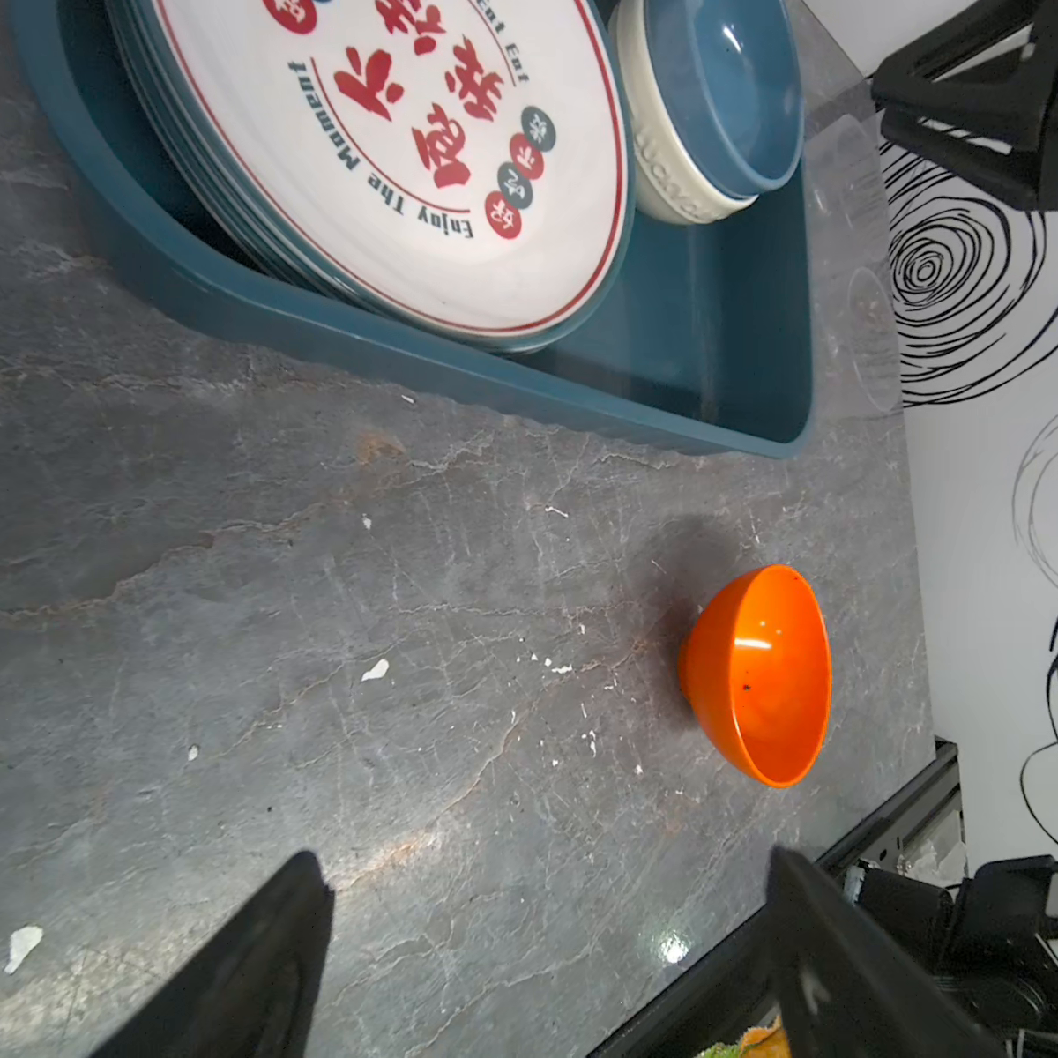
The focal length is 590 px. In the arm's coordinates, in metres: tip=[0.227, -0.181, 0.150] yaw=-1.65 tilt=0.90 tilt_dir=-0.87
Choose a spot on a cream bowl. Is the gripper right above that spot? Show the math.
Cream bowl: at (671, 175)
Spot straight below the gripper: (260, 740)
Offset right in the picture ≈ 0.160 m
Offset up in the picture ≈ 0.240 m
Picture right, in the arm's axes = (cos(yaw), sin(yaw)) = (cos(-1.65), sin(-1.65)) = (-0.079, -0.997)
Picture up, in the arm's axes = (-sin(yaw), cos(yaw)) = (0.997, -0.079)
Move = offset right × picture right + offset up × picture up = 0.160 × (-0.079, -0.997) + 0.240 × (0.997, -0.079) = (0.227, -0.178) m
Goal = tip + move = (0.227, -0.181) + (0.227, -0.178) = (0.454, -0.359) m
Distance to move = √(0.227² + (-0.178)²) = 0.288 m
Lined up (within 0.02 m)? 0.288 ≥ 0.02, so no
